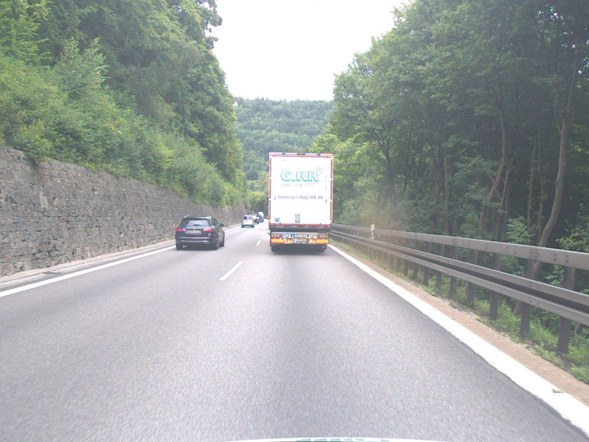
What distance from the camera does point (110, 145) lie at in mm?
25057

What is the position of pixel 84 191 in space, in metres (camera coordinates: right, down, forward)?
(-7.30, -0.97, 20.87)

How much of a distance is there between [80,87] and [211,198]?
1565 inches

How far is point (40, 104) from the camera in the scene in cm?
1849

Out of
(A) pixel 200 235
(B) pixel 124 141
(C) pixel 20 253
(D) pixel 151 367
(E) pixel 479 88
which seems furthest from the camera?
(B) pixel 124 141

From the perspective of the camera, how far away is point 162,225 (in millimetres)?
32933

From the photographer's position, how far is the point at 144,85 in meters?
44.4

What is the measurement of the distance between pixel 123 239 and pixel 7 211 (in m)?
9.68

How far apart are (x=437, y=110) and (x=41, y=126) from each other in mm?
21645

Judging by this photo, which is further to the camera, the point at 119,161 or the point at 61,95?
the point at 119,161

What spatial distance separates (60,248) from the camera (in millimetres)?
17461

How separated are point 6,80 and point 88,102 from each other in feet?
26.5

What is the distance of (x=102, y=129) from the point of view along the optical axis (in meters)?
24.2

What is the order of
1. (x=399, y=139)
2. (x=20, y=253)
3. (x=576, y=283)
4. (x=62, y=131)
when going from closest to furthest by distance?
(x=576, y=283), (x=20, y=253), (x=62, y=131), (x=399, y=139)

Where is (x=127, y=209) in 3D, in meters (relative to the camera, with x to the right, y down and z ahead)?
(-7.27, -0.48, 26.09)

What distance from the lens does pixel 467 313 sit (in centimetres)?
965

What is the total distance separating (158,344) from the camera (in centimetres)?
711

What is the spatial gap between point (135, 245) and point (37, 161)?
937 cm

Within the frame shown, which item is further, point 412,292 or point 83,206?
point 83,206

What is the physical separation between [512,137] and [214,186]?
43361 millimetres

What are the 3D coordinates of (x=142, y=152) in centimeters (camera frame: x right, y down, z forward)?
(-777, -336, 3069)

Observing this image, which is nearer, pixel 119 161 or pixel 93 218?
pixel 93 218

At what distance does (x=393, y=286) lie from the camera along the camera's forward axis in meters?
13.2
